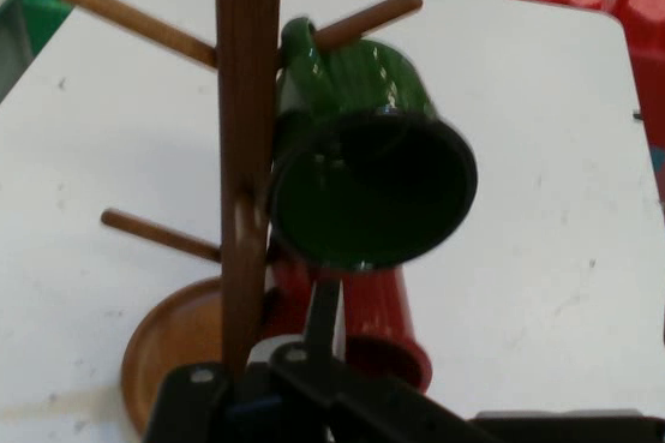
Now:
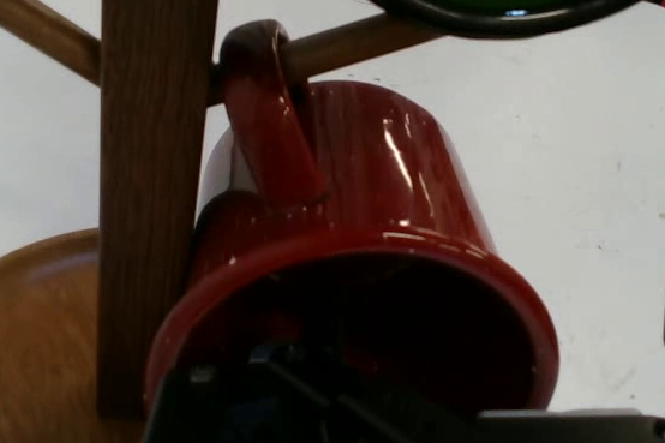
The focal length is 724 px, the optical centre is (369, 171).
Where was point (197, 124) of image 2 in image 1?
[268, 275]
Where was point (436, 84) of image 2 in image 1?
hidden
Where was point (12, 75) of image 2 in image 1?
[135, 160]
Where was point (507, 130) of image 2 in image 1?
hidden
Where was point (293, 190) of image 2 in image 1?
[312, 305]
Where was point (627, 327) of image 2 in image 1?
[528, 305]
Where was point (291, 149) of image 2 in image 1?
[310, 289]
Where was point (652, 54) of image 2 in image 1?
[588, 68]
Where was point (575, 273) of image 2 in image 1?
[500, 270]
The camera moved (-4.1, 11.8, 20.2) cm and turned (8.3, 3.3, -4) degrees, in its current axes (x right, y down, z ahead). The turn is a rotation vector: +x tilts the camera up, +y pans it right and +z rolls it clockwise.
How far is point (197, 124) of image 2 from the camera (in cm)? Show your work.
Same point in image 1: (268, 275)
Lens distortion: small
With the camera's turn undone = (268, 275) rotated by (-8.3, -3.3, 4) degrees = (210, 377)
Disparity in y = 377 - 124 = 253 px
Pixels from centre = 377 - 171 = 206 px
Depth = (focal length · move down - pixels from centre · move ahead) / disparity = (724 · 11.8 - 206 · 20.2) / 253 = (8543.2 - 4161.2) / 253 = 4382 / 253 = 17.3 cm
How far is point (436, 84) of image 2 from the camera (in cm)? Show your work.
Same point in image 1: hidden, so can't triangulate
Depth by eye ≈ 49.8 cm
